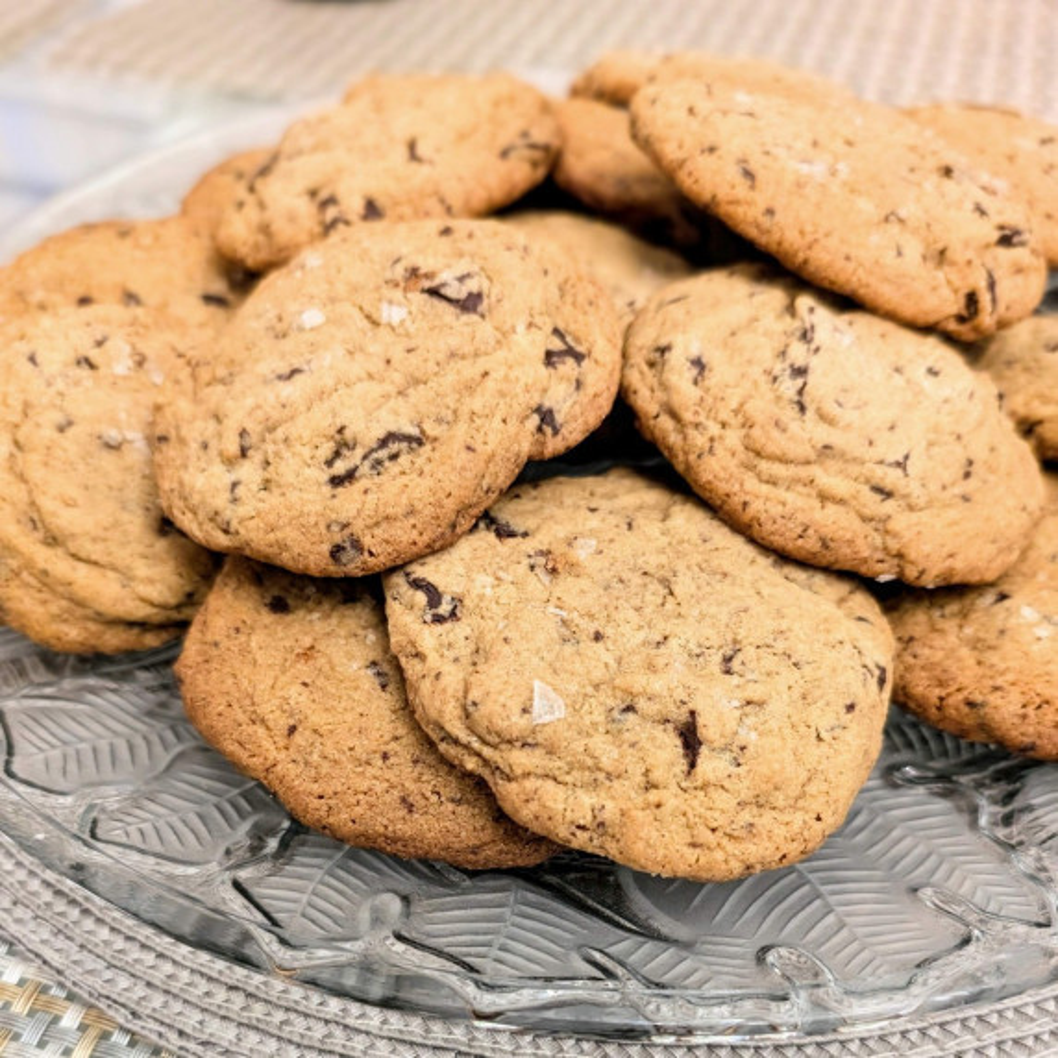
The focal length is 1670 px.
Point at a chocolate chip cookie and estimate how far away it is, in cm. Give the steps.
Location: (646, 677)
Edges: (383, 581), (872, 762)
Size in pixels = sqrt((872 - 383)^2 + (762 - 581)^2) = 521 px
Physical size: about 7.6 cm
Distance from the camera = focal length * physical size / size in pixels = 1670 * 7.6 / 521 = 24.4 cm
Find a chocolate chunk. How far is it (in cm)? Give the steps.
Location: (378, 457)
Edges: (330, 485), (420, 435)
Size in pixels = sqrt((420 - 330)^2 + (485 - 435)^2) = 103 px
Physical size: about 1.5 cm
Distance from the camera = focal length * physical size / size in pixels = 1670 * 1.5 / 103 = 24.3 cm
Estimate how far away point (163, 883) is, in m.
0.247
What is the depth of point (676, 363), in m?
0.262
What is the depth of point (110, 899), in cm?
24.7
